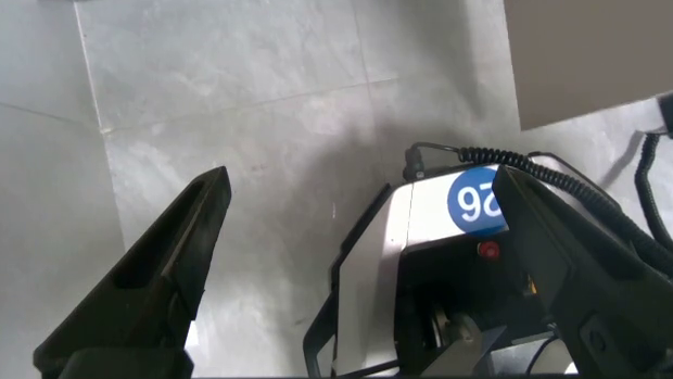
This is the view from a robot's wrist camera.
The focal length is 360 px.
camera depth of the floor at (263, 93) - 29 inches.
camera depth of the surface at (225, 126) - 29 inches.
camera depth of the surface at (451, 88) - 29 inches.
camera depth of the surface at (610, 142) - 30 inches.
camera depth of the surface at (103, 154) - 29 inches.
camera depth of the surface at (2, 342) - 18 inches.
